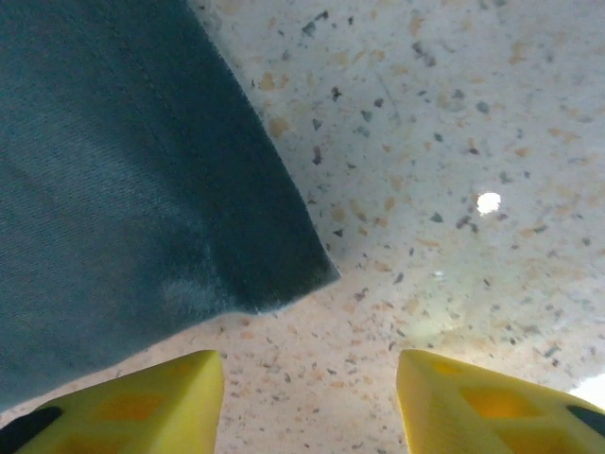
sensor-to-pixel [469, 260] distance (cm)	8.5
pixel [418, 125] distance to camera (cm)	7.3
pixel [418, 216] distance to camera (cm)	8.2
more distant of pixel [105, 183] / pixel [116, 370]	pixel [116, 370]
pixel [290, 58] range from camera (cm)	7.0
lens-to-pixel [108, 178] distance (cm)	8.5
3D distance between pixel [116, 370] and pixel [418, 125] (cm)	11.3
